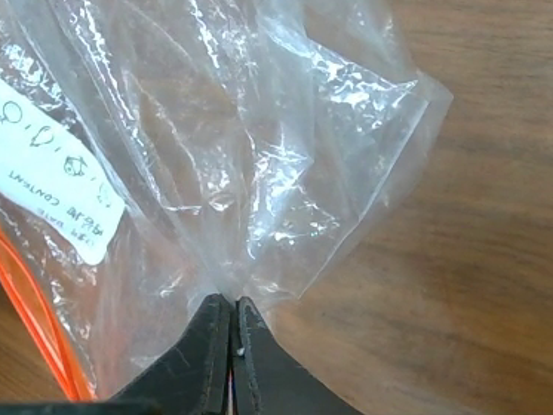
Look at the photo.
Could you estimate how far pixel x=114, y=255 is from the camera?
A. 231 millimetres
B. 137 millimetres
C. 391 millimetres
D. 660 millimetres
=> A
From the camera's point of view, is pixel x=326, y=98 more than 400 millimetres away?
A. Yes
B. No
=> B
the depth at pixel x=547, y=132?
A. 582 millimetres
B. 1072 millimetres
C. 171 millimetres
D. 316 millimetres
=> C
